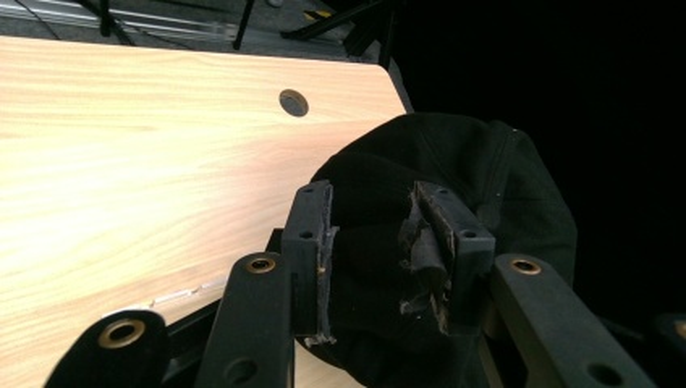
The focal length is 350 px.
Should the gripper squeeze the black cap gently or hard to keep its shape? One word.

Gently

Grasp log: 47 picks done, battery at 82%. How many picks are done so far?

47 picks are done so far.

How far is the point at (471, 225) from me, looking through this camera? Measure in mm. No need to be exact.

The distance from the camera to the point at (471, 225) is 82mm.

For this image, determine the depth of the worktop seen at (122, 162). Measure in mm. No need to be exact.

The camera is separated from the worktop seen at (122, 162) by 376mm.

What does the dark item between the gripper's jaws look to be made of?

It looks like it's made of soft black fabric.

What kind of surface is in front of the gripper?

It's a light wood-grain tabletop with rounded corners.

